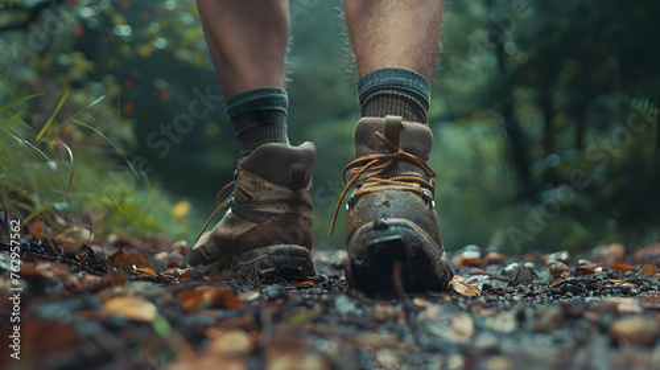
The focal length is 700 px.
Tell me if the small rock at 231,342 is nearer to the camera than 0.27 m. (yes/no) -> No.
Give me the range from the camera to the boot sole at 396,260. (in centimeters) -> The boot sole at 396,260 sits about 73.9 cm away.
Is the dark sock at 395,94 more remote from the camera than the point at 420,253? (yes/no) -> Yes.
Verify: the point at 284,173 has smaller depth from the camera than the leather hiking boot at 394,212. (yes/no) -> No.
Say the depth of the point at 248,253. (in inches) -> 38.5 in.
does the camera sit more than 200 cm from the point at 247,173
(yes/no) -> No.
